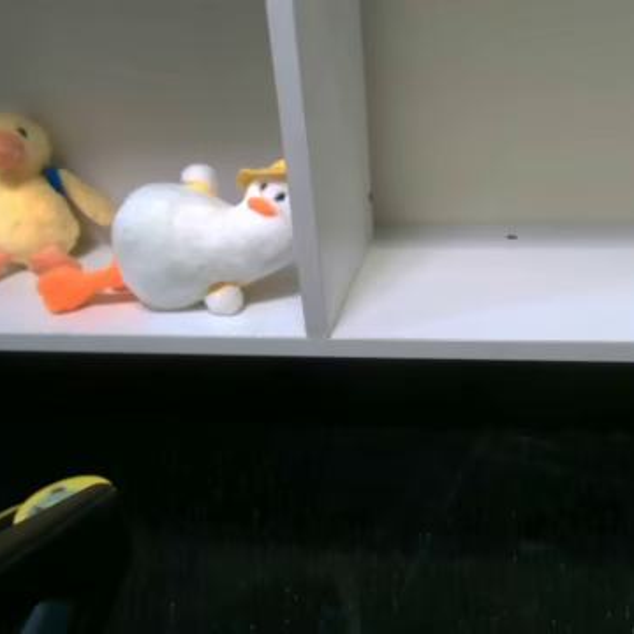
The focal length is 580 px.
Would the white goose plush be cut away before the middle if you cropped the photo bit by bit from its right side?
1) no
2) yes
1
With the camera turning leftward, would whatever is at the centre of the current view leave the shot earlier or later than the white goose plush?
1) earlier
2) later
1
